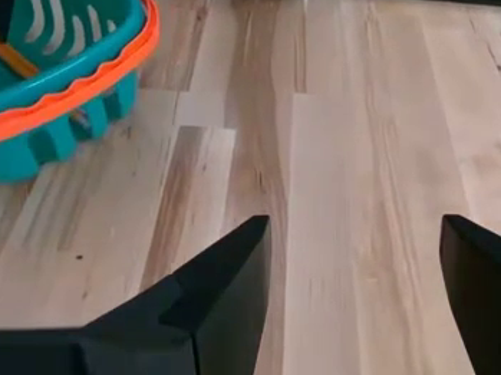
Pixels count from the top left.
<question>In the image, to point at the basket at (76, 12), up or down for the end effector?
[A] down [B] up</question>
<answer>B</answer>
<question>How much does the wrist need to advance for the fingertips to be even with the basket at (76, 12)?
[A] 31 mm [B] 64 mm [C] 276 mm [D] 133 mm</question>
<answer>C</answer>
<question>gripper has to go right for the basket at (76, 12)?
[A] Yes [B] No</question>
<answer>B</answer>
